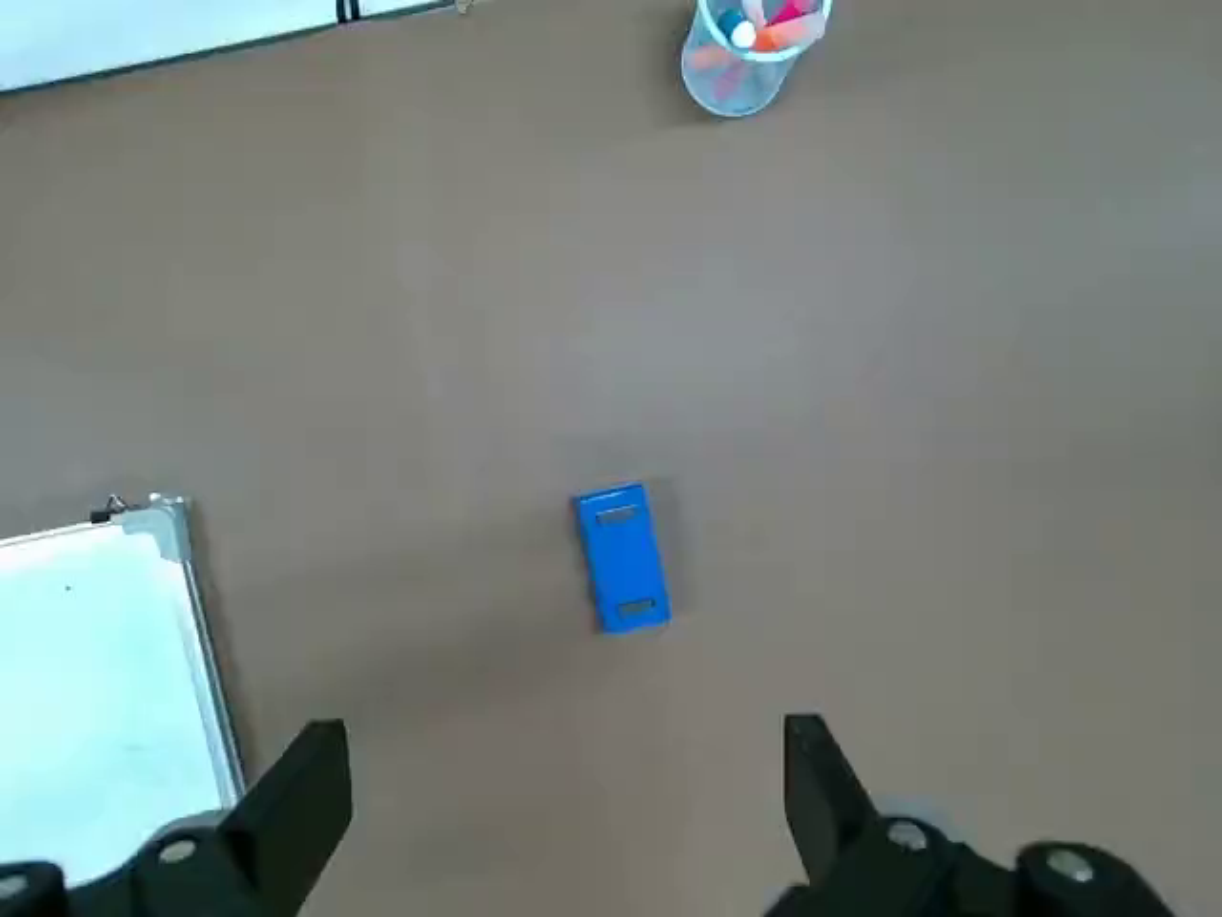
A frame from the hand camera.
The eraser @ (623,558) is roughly 58 millimetres across.
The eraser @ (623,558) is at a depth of 558 millimetres.
